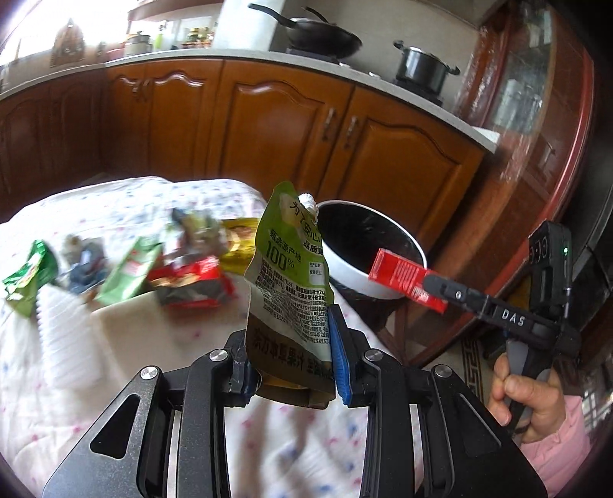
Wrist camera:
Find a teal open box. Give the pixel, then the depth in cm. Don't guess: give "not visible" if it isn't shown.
not visible
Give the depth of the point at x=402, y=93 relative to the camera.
~49.4 cm
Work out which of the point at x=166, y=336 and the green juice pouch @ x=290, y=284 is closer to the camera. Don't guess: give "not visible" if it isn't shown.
the green juice pouch @ x=290, y=284
